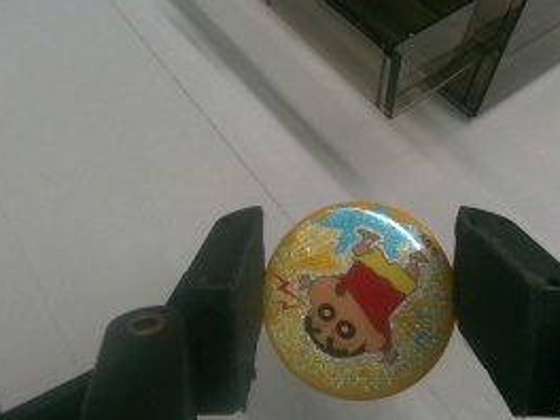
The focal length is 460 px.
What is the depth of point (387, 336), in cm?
8.4
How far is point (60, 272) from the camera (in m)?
0.17
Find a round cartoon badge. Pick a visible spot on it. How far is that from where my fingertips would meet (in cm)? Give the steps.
Where the fingertips would meet: pixel (356, 244), depth ≈ 11.2 cm
Round cartoon badge: pixel (359, 319), depth ≈ 8.4 cm
Forward = object depth - fingertip depth = 8.4 - 11.2 = -2.8 cm
Right of the fingertips ≈ -0.2 cm
Down from the fingertips ≈ 1.2 cm
Straight-line distance = √(forward² + right² + down²) = √((-2.8)² + (-0.2)² + 1.2²) = 3.1 cm
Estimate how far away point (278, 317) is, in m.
0.09
